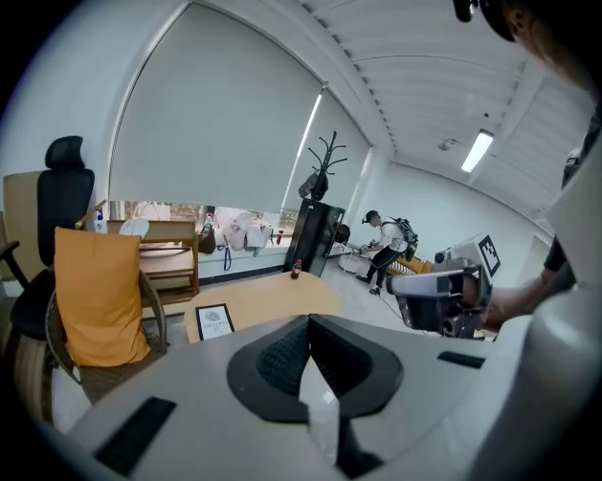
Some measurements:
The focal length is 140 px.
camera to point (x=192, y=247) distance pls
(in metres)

About 0.975 m from the camera.

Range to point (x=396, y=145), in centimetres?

It's about 264.0 cm away.

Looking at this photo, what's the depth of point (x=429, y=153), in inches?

The depth is 86.1 in.

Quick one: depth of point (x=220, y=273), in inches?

53.4 in.

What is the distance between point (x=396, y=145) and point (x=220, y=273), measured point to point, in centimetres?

418.0 cm

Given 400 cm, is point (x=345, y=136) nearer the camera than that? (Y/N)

Y

